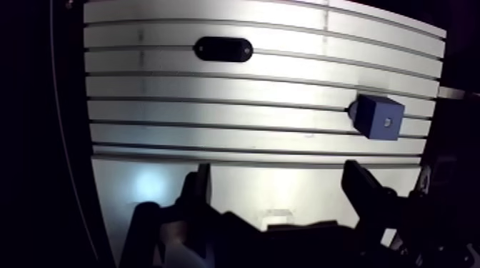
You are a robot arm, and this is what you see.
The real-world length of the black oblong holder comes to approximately 10.8 cm.
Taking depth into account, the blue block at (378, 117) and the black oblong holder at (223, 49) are 31.7 cm apart.
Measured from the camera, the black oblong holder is 46.7 cm away.
